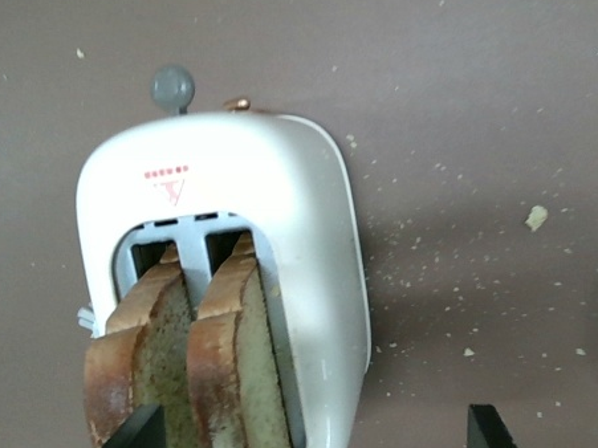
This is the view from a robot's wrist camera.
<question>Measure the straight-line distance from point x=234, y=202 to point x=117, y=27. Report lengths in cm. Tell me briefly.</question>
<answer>About 24.9 centimeters apart.</answer>
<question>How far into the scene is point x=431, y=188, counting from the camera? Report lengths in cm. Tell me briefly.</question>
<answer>It's roughly 39.7 centimeters from the lens.</answer>
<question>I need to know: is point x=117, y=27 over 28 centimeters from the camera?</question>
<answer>yes</answer>
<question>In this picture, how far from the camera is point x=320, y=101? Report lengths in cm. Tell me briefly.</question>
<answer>Its depth is about 40.4 centimeters.</answer>
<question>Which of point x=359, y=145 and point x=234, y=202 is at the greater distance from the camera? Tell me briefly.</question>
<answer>Point x=359, y=145, by depth.</answer>
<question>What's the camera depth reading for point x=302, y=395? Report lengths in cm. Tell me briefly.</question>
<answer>The depth is 26.8 centimeters.</answer>
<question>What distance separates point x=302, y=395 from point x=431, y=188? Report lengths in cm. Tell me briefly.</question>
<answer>Looks like 20.2 centimeters.</answer>
